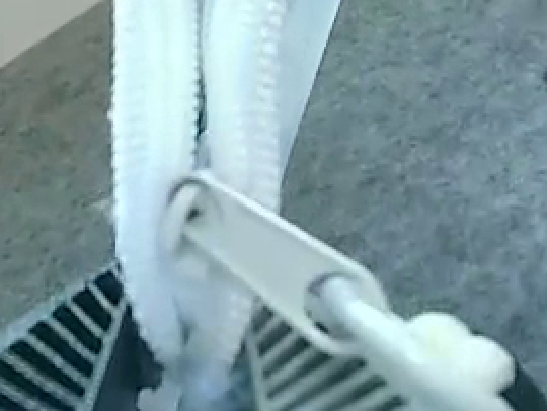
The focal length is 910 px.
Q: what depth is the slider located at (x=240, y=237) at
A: 0.109 metres
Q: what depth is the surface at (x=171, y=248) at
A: 0.115 metres
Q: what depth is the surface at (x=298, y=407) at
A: 0.096 metres
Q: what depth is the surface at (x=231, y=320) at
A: 0.112 metres
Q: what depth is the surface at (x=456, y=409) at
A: 0.090 metres
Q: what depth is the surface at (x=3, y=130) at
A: 0.424 metres
